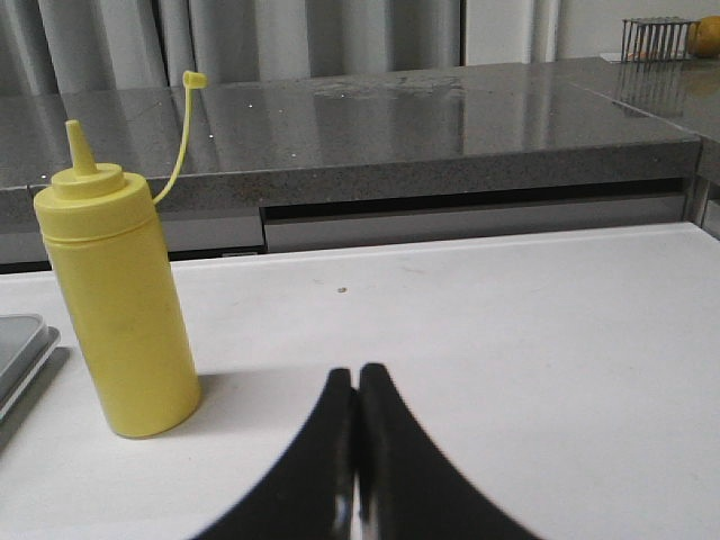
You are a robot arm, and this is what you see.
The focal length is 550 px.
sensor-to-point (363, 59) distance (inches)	45.4
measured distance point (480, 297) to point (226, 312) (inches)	9.0
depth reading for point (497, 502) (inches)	11.9
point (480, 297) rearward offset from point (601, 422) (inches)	5.7
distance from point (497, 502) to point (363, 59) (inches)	39.8
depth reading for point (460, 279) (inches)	20.7
